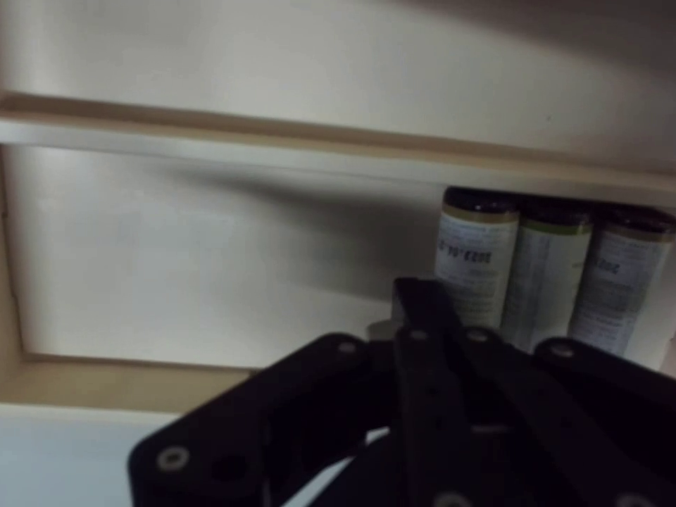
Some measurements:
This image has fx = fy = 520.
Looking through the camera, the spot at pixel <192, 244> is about 17.3 cm away.
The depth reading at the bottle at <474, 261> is 15.6 cm.
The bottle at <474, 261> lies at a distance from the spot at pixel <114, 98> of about 11.9 cm.
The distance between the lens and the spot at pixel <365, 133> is 16.5 cm.
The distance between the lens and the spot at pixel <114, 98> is 15.4 cm.
